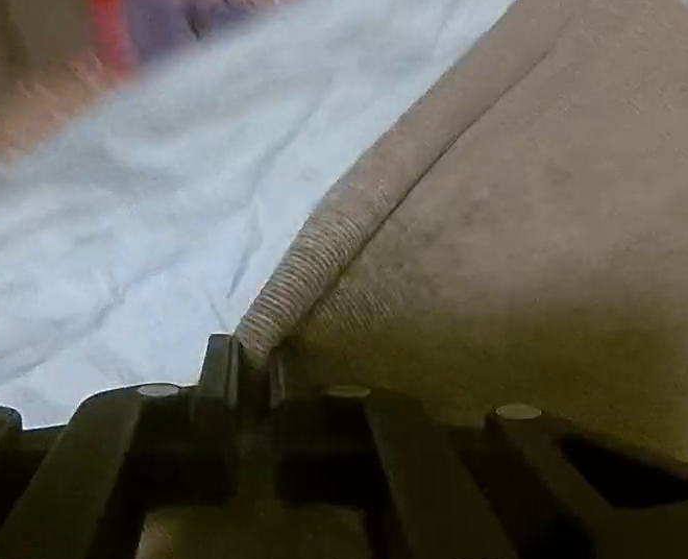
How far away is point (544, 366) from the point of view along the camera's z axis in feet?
0.48

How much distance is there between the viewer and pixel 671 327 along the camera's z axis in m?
0.15

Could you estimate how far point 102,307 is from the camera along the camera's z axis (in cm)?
17.7

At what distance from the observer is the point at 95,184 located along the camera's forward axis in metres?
0.20

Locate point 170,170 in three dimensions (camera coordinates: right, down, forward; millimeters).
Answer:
(-45, -28, 196)

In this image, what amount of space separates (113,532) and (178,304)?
0.351ft

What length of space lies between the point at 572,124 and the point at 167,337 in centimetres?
10.9

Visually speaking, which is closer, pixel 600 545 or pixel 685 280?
pixel 600 545

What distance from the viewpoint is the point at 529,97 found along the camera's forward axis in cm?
18.7

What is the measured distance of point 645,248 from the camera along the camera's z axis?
163mm

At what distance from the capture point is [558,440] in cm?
8.5

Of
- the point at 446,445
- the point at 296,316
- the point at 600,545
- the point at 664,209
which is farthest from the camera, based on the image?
the point at 664,209

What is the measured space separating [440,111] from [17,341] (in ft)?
0.38

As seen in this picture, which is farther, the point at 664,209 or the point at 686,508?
the point at 664,209

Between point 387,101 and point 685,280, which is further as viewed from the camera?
point 387,101

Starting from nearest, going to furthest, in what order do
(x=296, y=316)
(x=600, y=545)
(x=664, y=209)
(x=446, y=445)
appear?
(x=600, y=545) < (x=446, y=445) < (x=296, y=316) < (x=664, y=209)

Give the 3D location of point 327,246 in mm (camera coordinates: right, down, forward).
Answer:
(-3, -6, 150)

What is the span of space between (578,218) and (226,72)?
4.33 inches

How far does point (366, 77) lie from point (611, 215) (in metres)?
0.08

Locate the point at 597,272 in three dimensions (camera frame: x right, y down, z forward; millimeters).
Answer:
(55, 0, 161)

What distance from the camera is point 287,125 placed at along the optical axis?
199 millimetres

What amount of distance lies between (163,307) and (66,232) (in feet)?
0.12

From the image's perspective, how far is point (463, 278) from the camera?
0.16 metres
